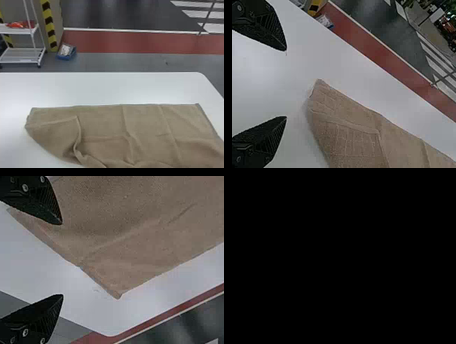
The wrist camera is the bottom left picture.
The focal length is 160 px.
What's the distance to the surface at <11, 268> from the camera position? 13 in or so.
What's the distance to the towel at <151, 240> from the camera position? 13 in or so.
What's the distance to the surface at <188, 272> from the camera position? 18 in or so.
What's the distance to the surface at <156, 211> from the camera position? 12 in or so.
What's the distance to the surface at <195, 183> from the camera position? 11 in or so.
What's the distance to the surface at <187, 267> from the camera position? 18 in or so.
